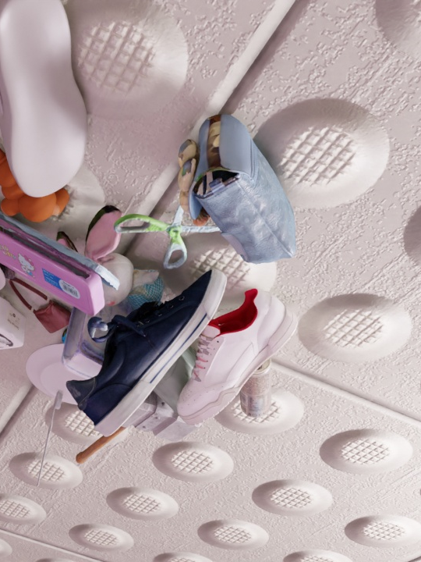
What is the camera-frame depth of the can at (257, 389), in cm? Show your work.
Opposite edges: (263, 363), (263, 415)
True size across the line of sight ≈ 8.8 cm
Apparent size = 415 − 363 = 52 px
Focal length ≈ 720 px
Distance from the camera = focal length × true size / apparent size = 720 × 8.8 / 52 = 121.8 cm
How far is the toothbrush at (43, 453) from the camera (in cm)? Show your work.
Opposite edges: (61, 390), (36, 484)
True size across the line of sight ≈ 17.2 cm
Apparent size = √((61 − 36)² + (484 − 390)²) = 97 px
Distance from the camera = focal length × true size / apparent size = 720 × 17.2 / 97 = 127.7 cm
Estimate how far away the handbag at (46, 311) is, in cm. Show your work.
Opposite edges: (13, 277), (64, 329)
True size across the line of sight ≈ 11.7 cm
Apparent size = √((64 − 13)² + (329 − 277)²) = 73 px
Distance from the camera = focal length × true size / apparent size = 720 × 11.7 / 73 = 115.4 cm
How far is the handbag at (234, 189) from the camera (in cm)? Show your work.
Opposite edges: (206, 119), (290, 257)
True size across the line of sight ≈ 19.9 cm
Apparent size = √((290 − 206)² + (257 − 119)²) = 162 px
Distance from the camera = focal length × true size / apparent size = 720 × 19.9 / 162 = 88.4 cm
